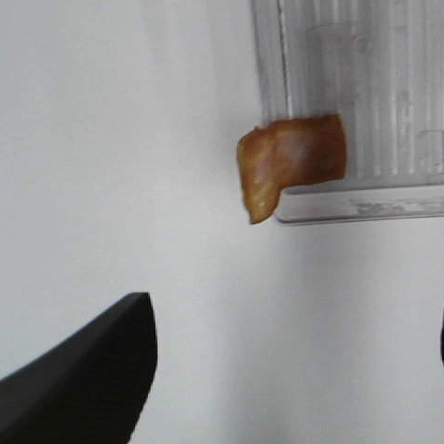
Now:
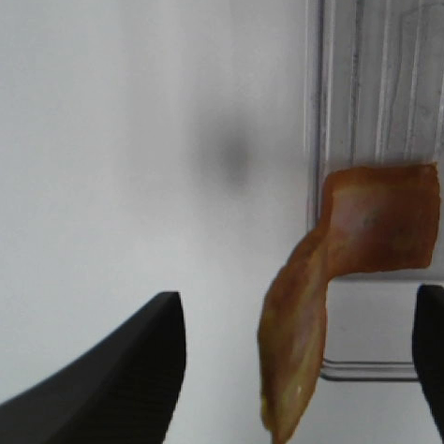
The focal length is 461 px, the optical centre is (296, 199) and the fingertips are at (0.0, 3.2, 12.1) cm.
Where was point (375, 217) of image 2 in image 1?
[308, 150]
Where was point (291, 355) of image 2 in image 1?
[255, 179]
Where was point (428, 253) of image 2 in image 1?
[343, 168]
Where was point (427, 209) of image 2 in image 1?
[338, 141]
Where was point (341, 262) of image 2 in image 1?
[289, 177]
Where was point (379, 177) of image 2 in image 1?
[306, 124]
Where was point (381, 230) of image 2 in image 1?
[313, 158]
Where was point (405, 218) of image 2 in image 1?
[325, 148]
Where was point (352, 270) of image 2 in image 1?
[297, 183]
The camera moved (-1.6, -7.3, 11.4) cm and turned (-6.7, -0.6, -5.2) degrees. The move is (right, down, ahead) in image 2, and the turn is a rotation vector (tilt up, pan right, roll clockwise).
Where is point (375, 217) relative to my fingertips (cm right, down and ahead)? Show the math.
In image 1: (308, 150)
Lens distortion: small
Without the rotation = (308, 150) rotated by (6.7, 0.6, 5.2) degrees = (320, 96)
Shift in y = 96 - 217 = -121 px
Pixels from centre = 96 - 199 = -103 px
Depth = (focal length · move down - pixels from centre · move ahead) / shift = (461 · (-7.3) - (-103) · 11.4) / (-121) = (-3365.3 - (-1174.2)) / (-121) = -2191.1 / (-121) = 18.1 cm
Right of the camera = (x - centre x) · depth / focal length = (375 - 296) · 18.1 / 461 = 3.1 cm
Down from the camera = (y - centre y) · depth / focal length = (217 - 199) · 18.1 / 461 = 0.7 cm
From the fingertips = (right, down, depth) - fingertips = (3.1, 0.7, 18.1) - (0.0, 3.2, 12.1) = (3.1, -2.5, 6.0) cm
Between the fingers? no
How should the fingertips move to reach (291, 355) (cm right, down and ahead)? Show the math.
In image 1: (255, 179)
Lens distortion: small
Without the rotation = (255, 179) rotated by (6.7, 0.6, 5.2) degrees = (264, 121)
Shift in y = 121 - 355 = -234 px
Pixels from centre = 121 - 199 = -78 px
Depth = (focal length · move down - pixels from centre · move ahead) / shift = (461 · (-7.3) - (-78) · 11.4) / (-234) = (-3365.3 - (-889.2)) / (-234) = -2476.1 / (-234) = 10.6 cm
Right of the camera = (x - centre x) · depth / focal length = (291 - 296) · 10.6 / 461 = -0.1 cm
Down from the camera = (y - centre y) · depth / focal length = (355 - 199) · 10.6 / 461 = 3.6 cm
From the fingertips = (right, down, depth) - fingertips = (-0.1, 3.6, 10.6) - (0.0, 3.2, 12.1) = (-0.1, 0.4, -1.5) cm
Between the fingers? yes
